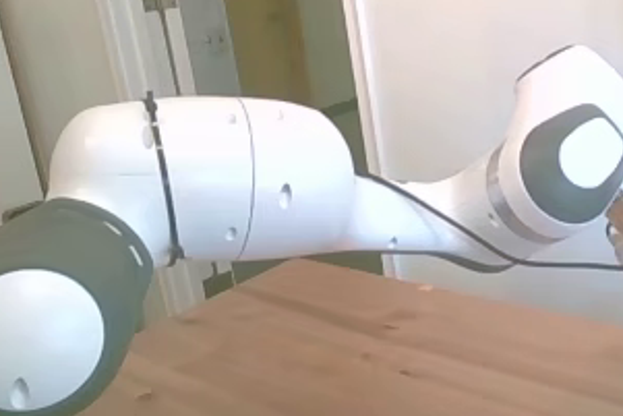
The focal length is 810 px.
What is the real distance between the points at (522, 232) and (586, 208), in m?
0.057
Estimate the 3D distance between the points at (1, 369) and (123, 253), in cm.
8.5
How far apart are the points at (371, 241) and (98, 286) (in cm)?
26.8
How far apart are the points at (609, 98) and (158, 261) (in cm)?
38.1
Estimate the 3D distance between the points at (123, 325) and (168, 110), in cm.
13.7
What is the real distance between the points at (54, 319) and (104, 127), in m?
0.127
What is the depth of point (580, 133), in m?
0.623
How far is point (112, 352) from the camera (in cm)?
41.4
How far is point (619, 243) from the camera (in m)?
0.764
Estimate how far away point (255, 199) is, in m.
0.491
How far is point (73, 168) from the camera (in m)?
0.463
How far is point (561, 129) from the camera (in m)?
0.615
